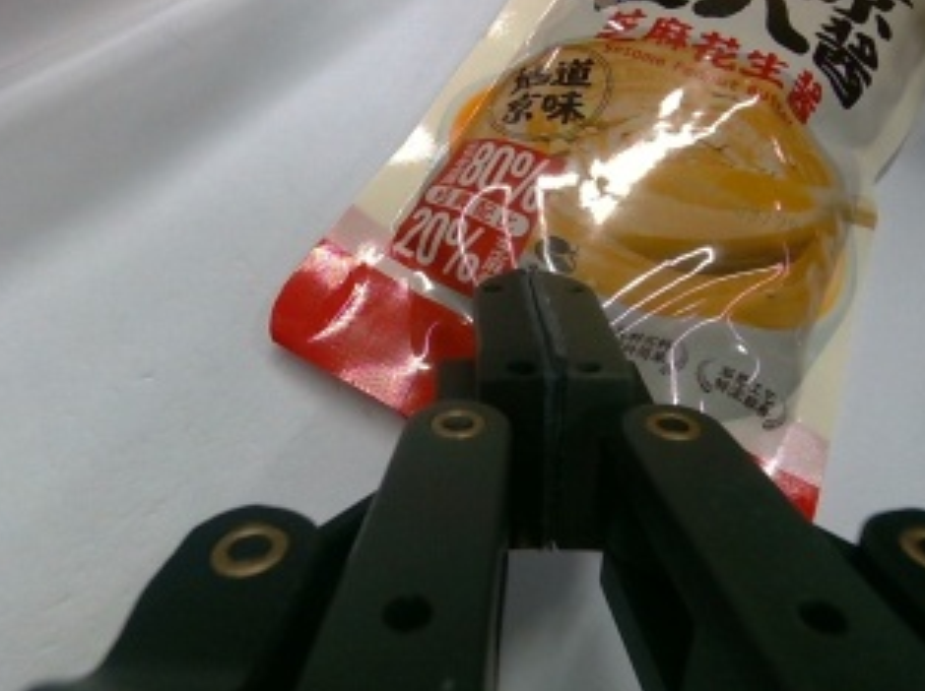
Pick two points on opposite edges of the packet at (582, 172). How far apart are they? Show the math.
Physical span ≈ 9.1 cm
Edges: (423, 124), (864, 259)
Apparent span = √((864 - 423)² + (259 - 124)²) = 461 px
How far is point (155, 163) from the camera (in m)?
0.126
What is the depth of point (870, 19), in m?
0.129
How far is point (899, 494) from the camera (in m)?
0.108
